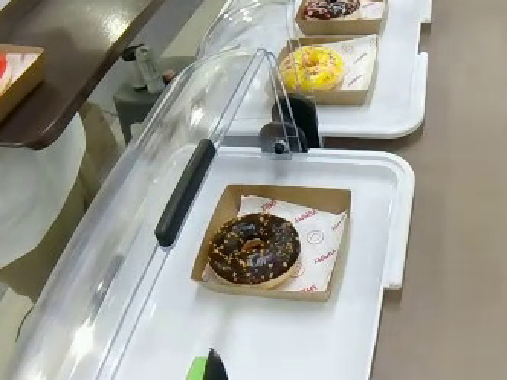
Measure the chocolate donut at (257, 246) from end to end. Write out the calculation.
True size: about 8.8 cm
Opposite edges: (211, 244), (297, 255)
Size in pixels = sqrt((297 - 211)^2 + (255 - 244)^2) = 87 px
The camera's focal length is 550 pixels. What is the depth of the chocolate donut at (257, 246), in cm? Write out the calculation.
Distance from the camera = focal length * true size / size in pixels = 550 * 8.8 / 87 = 55.6 cm
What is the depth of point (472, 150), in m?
0.654
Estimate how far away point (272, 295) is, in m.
0.511
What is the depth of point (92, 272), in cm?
38.2
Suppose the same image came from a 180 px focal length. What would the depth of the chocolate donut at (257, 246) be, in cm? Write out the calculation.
Distance from the camera = focal length * true size / size in pixels = 180 * 8.8 / 87 = 18.2 cm
